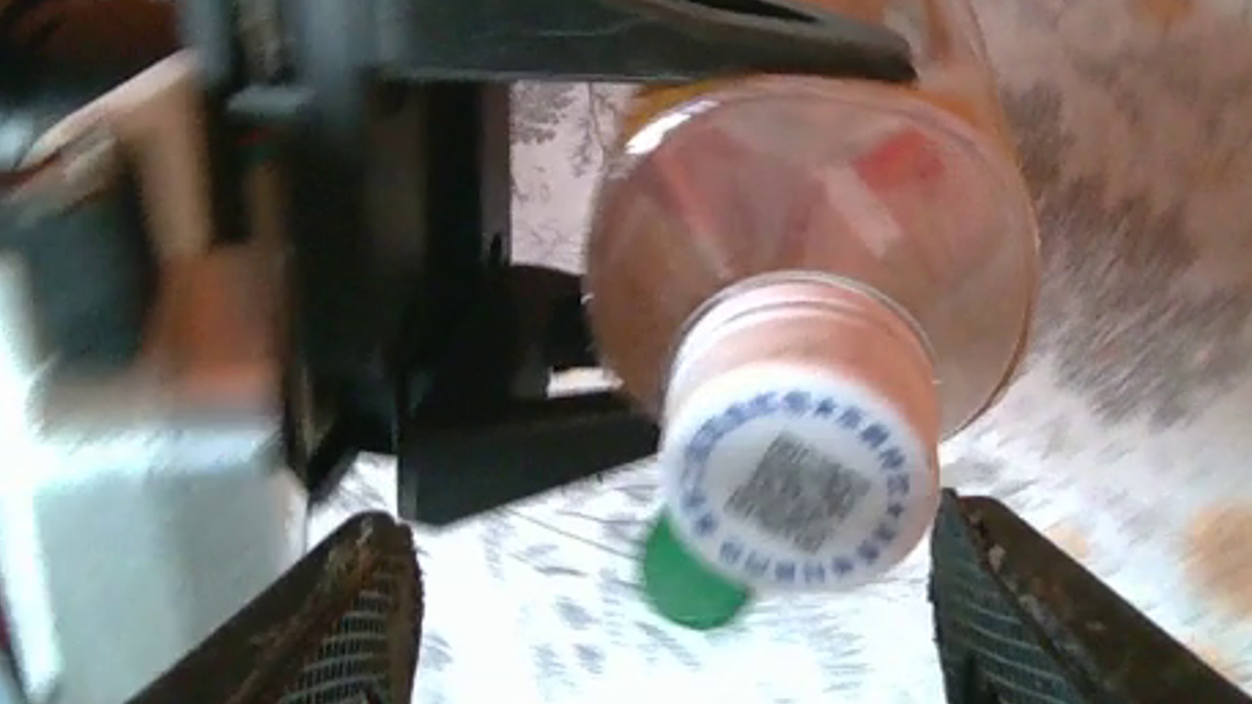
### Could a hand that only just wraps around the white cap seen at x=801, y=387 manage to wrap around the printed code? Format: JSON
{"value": "yes"}

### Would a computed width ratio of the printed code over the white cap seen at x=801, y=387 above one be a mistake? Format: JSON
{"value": "yes"}

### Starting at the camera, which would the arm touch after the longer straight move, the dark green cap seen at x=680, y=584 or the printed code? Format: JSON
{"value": "the dark green cap"}

